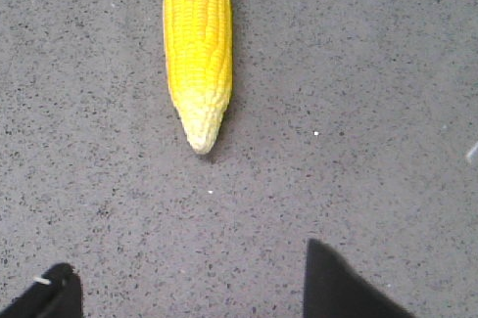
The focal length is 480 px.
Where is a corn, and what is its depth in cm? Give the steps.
Location: (197, 3)
Edge pixels: (165, 46), (231, 46)
Span in the image = 231 − 165 = 66 px
Real span ≈ 4.5 cm
Distance = focal length × real span / span in the image = 480 × 4.5 / 66 = 32.7 cm
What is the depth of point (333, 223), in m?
0.30
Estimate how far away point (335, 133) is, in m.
0.33
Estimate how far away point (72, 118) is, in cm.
32.9
